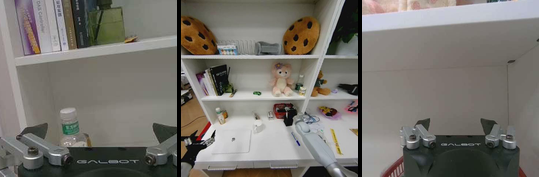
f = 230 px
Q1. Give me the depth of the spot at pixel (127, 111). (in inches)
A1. About 29.5 in

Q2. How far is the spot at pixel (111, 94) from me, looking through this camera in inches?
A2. About 29.2 in

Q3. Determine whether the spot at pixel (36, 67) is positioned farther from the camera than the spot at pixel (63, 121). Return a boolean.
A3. True

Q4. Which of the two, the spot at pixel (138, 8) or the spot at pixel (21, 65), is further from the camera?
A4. The spot at pixel (138, 8)

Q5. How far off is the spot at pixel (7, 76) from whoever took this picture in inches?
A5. About 30.6 in

